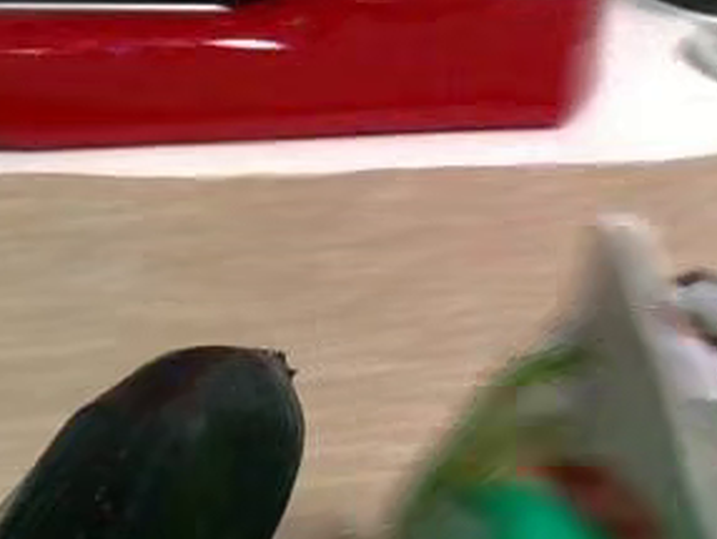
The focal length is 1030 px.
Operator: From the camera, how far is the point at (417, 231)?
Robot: 30.7 cm
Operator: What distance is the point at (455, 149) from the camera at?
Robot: 35.3 cm
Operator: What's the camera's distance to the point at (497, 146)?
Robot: 35.7 cm
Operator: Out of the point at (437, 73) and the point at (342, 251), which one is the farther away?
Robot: the point at (437, 73)
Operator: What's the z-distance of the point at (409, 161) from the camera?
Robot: 34.4 cm
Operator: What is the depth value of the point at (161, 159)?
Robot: 33.9 cm
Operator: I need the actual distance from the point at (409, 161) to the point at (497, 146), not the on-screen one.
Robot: 3.5 cm
